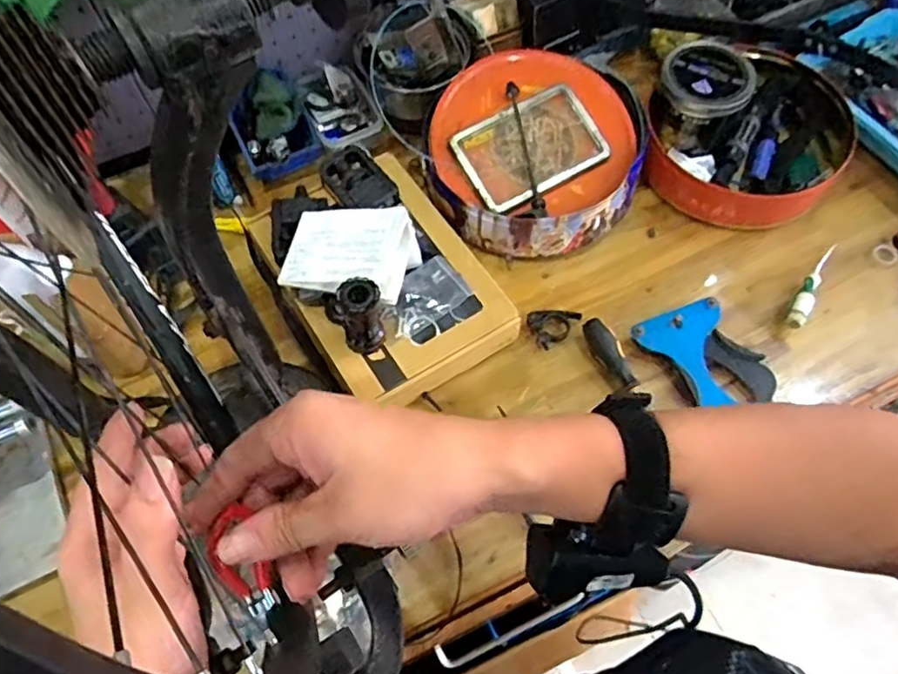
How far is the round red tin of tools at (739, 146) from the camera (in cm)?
85.5
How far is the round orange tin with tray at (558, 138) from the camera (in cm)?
82.6
